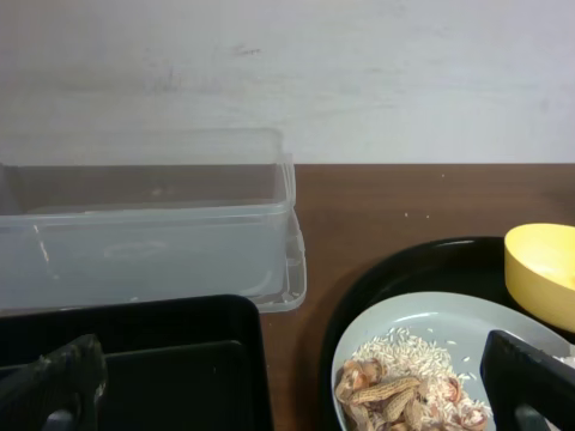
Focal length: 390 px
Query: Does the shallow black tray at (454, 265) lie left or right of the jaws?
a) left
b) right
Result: b
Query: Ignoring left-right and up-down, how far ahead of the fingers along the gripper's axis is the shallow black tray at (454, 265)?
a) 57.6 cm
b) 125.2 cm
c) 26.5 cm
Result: c
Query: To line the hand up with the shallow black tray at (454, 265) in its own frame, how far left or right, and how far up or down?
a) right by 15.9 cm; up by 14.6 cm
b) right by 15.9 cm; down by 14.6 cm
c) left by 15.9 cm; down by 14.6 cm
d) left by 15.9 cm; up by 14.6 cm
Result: b
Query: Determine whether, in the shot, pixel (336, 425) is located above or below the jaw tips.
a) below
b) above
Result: a
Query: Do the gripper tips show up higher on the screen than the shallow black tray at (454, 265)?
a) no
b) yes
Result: a
